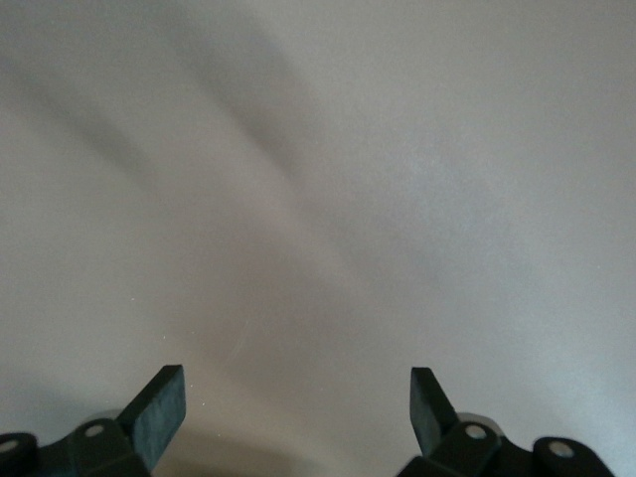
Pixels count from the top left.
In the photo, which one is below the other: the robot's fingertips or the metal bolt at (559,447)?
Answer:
the metal bolt at (559,447)
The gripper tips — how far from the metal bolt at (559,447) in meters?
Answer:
0.099 metres
